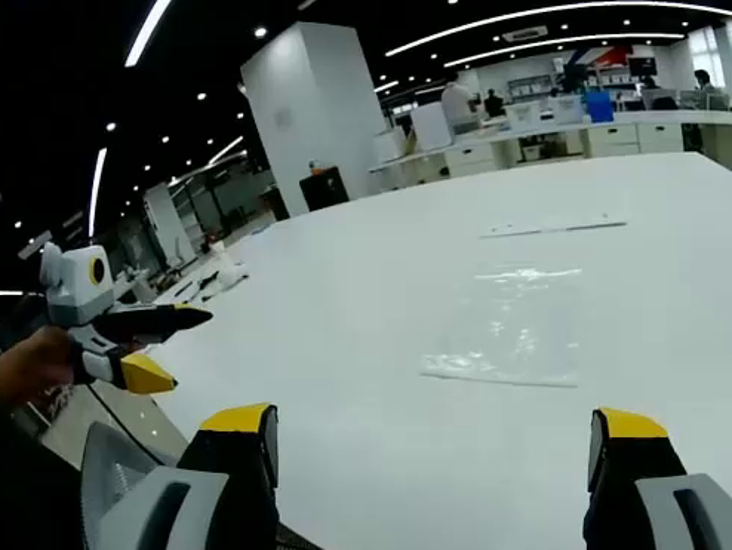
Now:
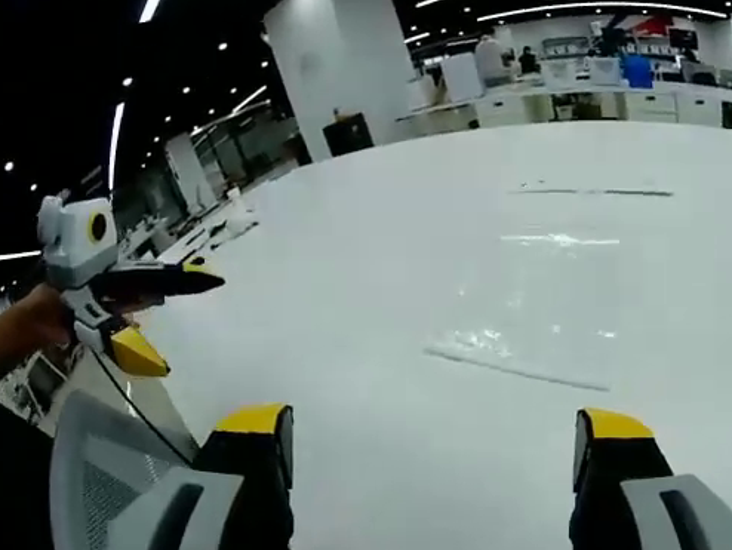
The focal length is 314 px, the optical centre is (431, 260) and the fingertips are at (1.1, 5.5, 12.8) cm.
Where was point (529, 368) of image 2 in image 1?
[511, 378]
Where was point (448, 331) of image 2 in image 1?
[437, 356]
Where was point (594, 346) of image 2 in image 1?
[572, 358]
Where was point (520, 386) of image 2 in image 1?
[505, 392]
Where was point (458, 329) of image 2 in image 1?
[445, 353]
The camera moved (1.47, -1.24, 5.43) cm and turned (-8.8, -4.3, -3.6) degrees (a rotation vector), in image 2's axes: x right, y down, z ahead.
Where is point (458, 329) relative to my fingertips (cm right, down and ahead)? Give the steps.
In image 1: (445, 353)
Lens distortion: too large to triangulate
Estimated depth ≈ 30.5 cm
Right of the camera ≈ 2.7 cm
Down from the camera ≈ 6.9 cm
Offset = (right, down, depth) - fingertips = (2.7, 6.9, 30.5) - (1.1, 5.5, 12.8) = (1.6, 1.4, 17.7) cm
If I closed now, would that point be between the fingertips? no
